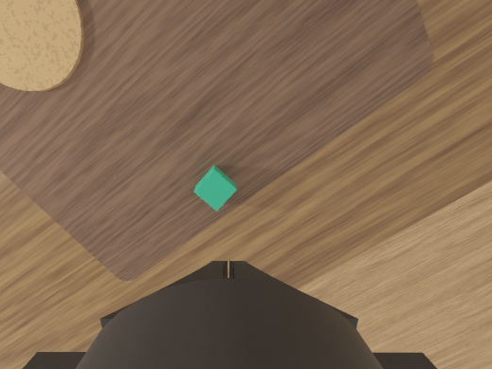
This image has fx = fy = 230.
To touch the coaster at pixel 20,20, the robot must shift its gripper 158 millimetres left, 146 millimetres up and 110 millimetres forward.
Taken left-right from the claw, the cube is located 11 millimetres left.
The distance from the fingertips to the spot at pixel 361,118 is 198 millimetres.
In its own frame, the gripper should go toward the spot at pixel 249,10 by 17 millimetres right and 157 millimetres up.
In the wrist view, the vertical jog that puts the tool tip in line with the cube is 20 millimetres up.
